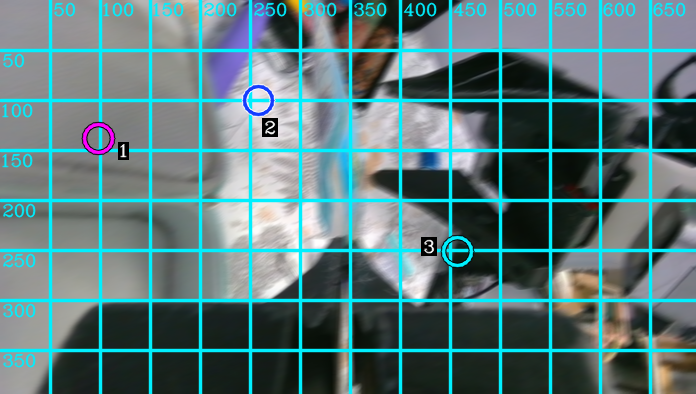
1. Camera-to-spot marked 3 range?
The spot marked 3 sits about 27.4 inches away.
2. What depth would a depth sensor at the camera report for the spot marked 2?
It's roughly 15.9 inches from the lens.
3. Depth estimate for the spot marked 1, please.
8.4 inches from the camera.
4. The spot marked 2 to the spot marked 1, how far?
Straight line: 8.3 inches.
